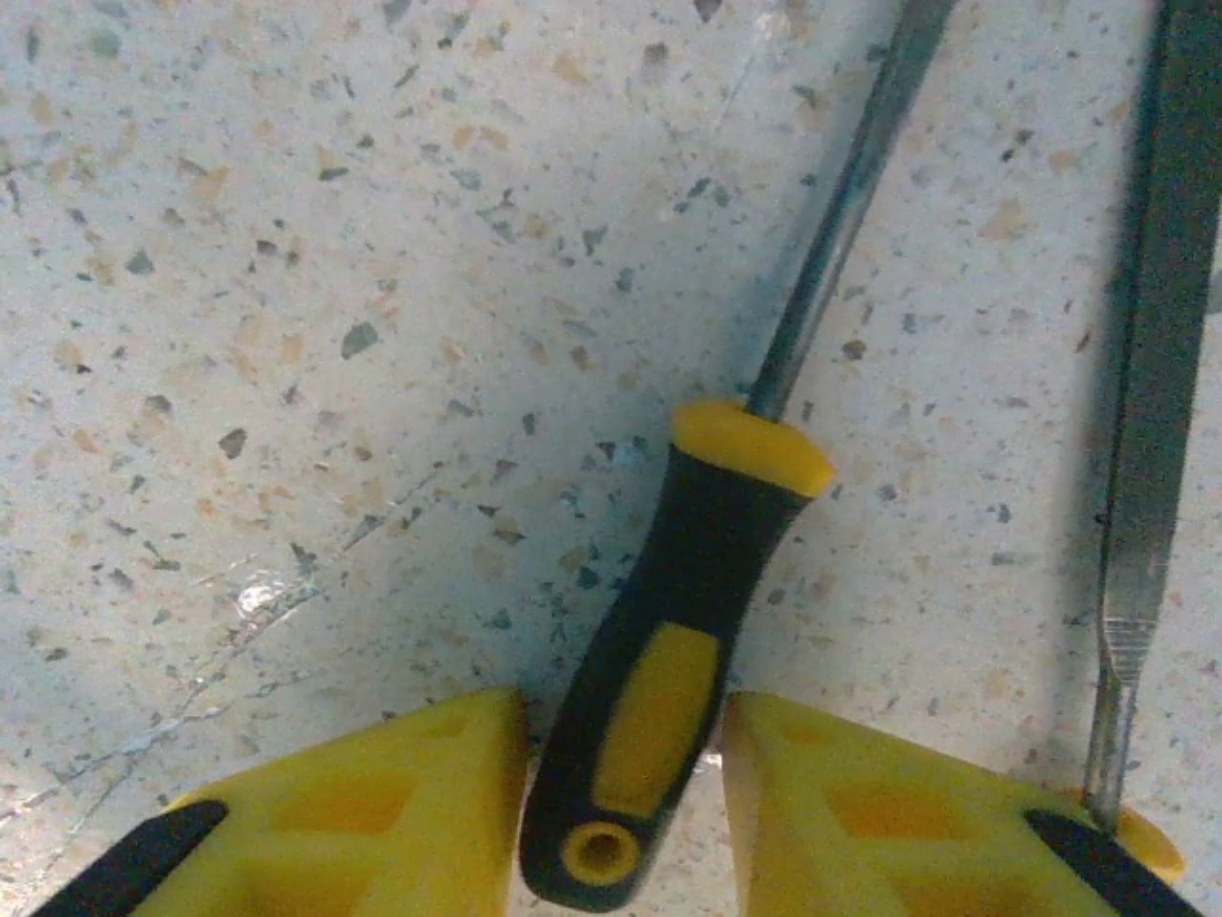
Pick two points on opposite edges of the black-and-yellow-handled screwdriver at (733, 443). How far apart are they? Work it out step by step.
True span ≈ 1.8 cm
Edges: (672, 420), (828, 481)
Span in pixels = √((828 - 672)² + (481 - 420)²) = 168 px
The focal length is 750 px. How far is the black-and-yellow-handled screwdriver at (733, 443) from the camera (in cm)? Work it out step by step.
Distance from the camera = focal length × true span / span in pixels = 750 × 1.8 / 168 = 8.0 cm
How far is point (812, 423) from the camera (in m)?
0.084
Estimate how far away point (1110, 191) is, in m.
0.078
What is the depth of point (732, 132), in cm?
7.5
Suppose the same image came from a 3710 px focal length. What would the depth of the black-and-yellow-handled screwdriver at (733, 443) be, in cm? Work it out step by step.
Distance from the camera = focal length × true span / span in pixels = 3710 × 1.8 / 168 = 39.8 cm
